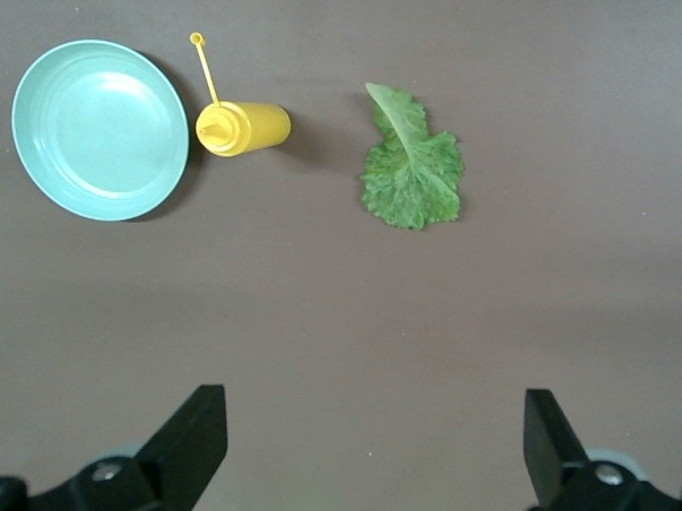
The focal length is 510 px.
If the yellow squeeze bottle at x=246, y=128 is tapped gently on its right side as the camera sees it, so it shifts a bit, are the green lettuce leaf and the yellow squeeze bottle at x=246, y=128 further apart or closer together afterwards?
further apart
Would denying that the green lettuce leaf is to the right of the yellow squeeze bottle at x=246, y=128 be a mistake?
yes
